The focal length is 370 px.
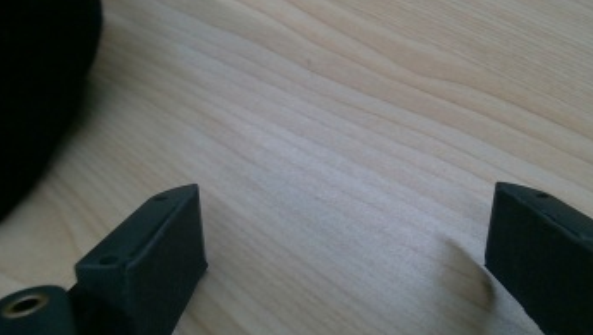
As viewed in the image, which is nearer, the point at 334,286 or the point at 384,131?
the point at 334,286

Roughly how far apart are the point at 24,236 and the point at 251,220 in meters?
0.063

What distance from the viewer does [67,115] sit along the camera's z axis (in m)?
0.124

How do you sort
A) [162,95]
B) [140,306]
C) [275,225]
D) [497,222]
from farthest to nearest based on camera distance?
[162,95]
[275,225]
[497,222]
[140,306]

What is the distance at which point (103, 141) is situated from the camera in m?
0.125

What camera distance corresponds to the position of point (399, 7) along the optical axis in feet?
0.536

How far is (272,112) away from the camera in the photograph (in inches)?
5.19

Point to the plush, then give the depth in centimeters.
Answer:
(11, 81), 9.6 centimeters

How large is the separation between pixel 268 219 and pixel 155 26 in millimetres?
97

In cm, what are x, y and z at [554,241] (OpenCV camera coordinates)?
(4.8, 1.4, 6.6)

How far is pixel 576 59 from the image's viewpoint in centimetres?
14.9

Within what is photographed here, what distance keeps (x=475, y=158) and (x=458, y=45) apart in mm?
56

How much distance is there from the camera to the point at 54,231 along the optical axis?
0.108m

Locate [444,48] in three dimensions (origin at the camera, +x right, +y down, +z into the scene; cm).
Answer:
(6.0, -4.8, 15.0)

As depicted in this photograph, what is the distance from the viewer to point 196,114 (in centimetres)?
13.1

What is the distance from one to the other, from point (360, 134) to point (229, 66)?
5.7 cm

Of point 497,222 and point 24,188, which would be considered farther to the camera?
point 24,188

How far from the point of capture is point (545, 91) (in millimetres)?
139
